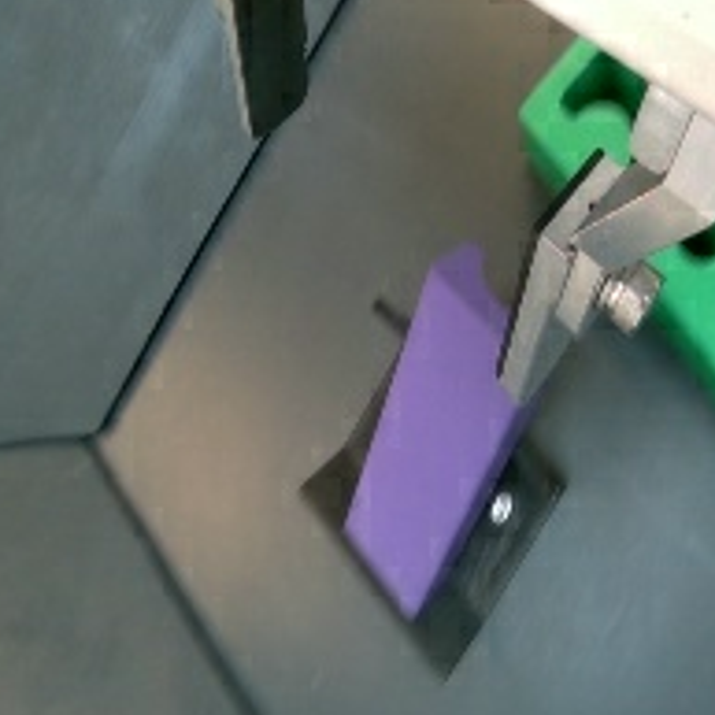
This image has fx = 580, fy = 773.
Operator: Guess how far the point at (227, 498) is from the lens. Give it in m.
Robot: 0.425
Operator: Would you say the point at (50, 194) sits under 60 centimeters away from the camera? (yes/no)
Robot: yes
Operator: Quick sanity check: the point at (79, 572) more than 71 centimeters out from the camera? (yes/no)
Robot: no
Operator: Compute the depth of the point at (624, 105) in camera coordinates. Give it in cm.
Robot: 34.0
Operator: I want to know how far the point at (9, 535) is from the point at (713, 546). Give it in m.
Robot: 0.463
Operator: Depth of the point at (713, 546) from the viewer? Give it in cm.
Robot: 31.0
